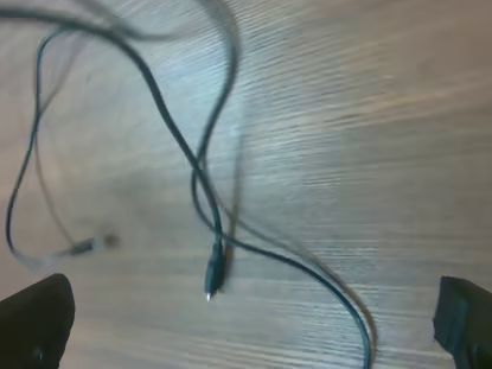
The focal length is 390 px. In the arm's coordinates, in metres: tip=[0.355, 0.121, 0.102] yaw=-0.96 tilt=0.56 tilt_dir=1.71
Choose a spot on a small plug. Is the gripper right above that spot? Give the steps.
Small plug: at (215, 266)
Where the gripper would land: (371, 189)
Gap right in the picture ≈ -0.098 m
Gap up in the picture ≈ -0.067 m
Picture right, in the arm's axes = (cos(yaw), sin(yaw)) = (cos(-0.96), sin(-0.96)) = (0.574, -0.819)
Picture up, in the arm's axes = (-sin(yaw), cos(yaw)) = (0.819, 0.574)
Move = gap right · picture right + gap up · picture up = -0.098 · (0.574, -0.819) + (-0.067) · (0.819, 0.574) = (-0.111, 0.042) m
New position = tip + move = (0.355, 0.121) + (-0.111, 0.042) = (0.244, 0.163) m
Distance to move = √((-0.111)² + 0.042²) = 0.119 m
Lined up (within 0.02 m)? 0.119 ≥ 0.02, so no
